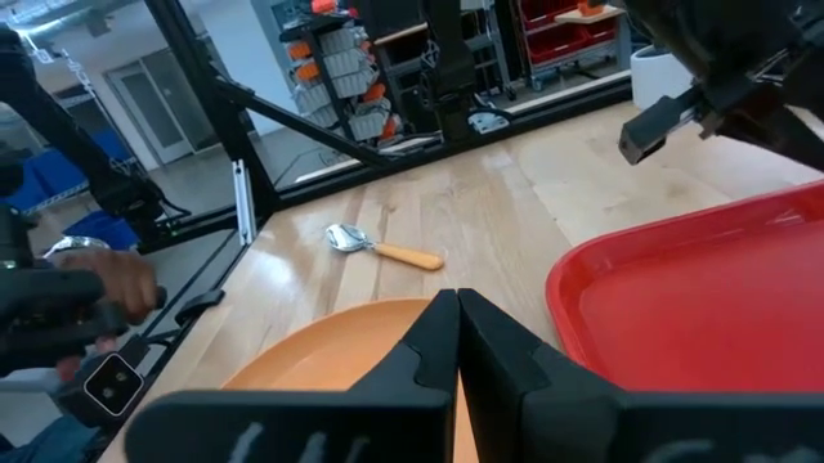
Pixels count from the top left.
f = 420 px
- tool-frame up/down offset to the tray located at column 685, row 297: 8.3 cm down
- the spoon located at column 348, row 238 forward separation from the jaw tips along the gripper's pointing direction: 37.5 cm
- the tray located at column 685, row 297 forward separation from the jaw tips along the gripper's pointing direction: 14.8 cm
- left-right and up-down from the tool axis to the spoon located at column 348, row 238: 9.1 cm to the left, then 12.9 cm down
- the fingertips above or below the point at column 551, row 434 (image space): above
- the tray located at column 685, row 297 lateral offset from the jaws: 17.1 cm to the right
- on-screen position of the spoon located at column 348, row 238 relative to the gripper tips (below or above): above
